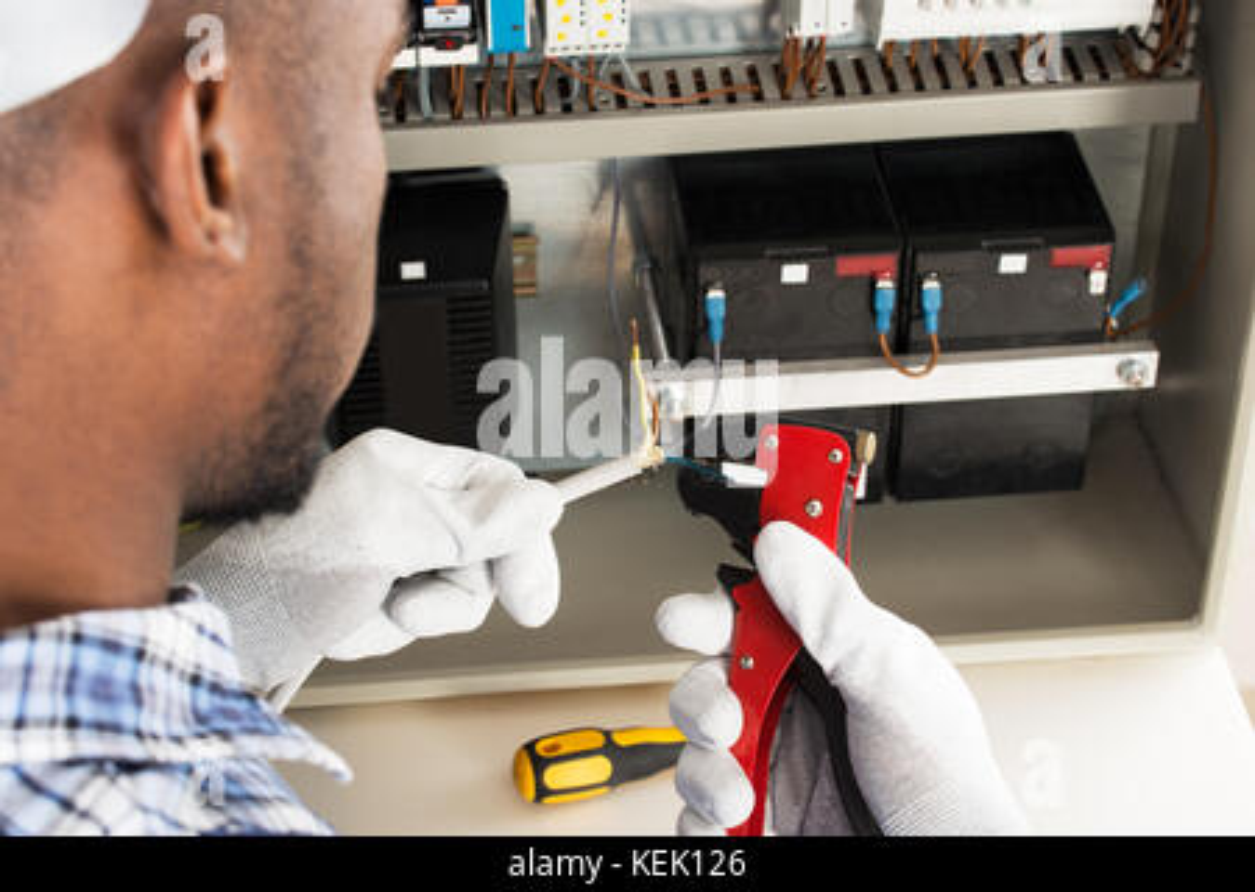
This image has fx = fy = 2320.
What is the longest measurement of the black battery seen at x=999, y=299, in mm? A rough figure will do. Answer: 190 millimeters
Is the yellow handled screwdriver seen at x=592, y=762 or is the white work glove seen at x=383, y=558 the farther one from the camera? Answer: The yellow handled screwdriver
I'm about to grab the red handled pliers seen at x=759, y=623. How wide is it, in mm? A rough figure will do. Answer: 53 millimeters
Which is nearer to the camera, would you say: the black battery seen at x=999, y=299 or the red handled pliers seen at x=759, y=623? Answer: The red handled pliers
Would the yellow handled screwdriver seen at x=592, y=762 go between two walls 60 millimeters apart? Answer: Yes
